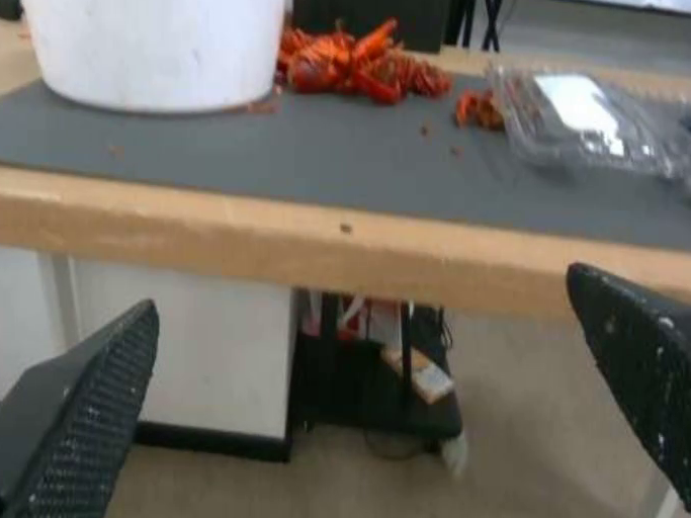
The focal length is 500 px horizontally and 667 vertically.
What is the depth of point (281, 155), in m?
0.317
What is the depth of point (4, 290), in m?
1.079
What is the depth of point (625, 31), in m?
2.778
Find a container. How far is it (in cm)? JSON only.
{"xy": [152, 19], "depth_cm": 32.0}
